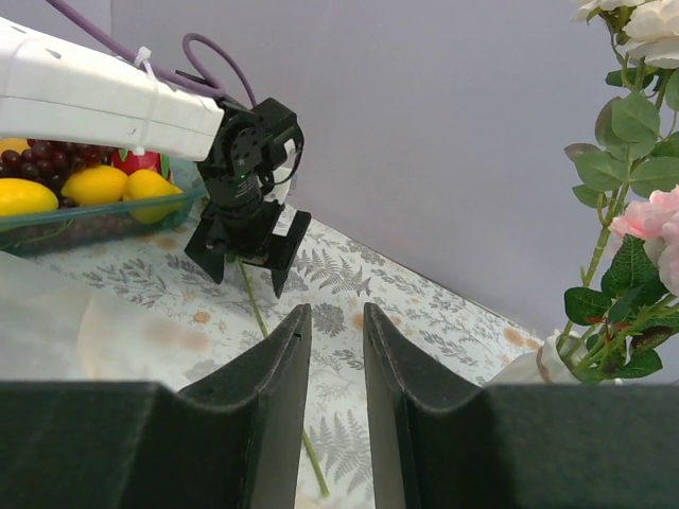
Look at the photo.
**If the camera image were flipped horizontally, on which side of the long green stem near (314, 466) would the vase near (541, 366) appear, right or left?**
Left

**Putting the long green stem near (314, 466) and the vase near (541, 366) in a lunchbox without changing their sideways order in the image, on which side does the vase near (541, 366) end up: right or left?**
Right

